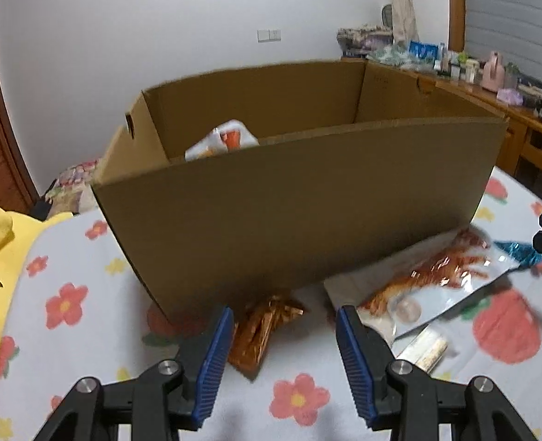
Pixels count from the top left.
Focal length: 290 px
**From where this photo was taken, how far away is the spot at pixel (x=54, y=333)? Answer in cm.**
18.3cm.

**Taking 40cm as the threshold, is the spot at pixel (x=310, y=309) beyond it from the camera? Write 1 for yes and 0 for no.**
0

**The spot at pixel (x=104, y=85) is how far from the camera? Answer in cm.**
151.9cm.

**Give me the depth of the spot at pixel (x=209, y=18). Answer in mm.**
1522mm.

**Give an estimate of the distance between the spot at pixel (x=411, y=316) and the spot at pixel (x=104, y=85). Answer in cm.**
206.8cm.

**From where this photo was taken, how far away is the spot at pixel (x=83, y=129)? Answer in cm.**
161.6cm.

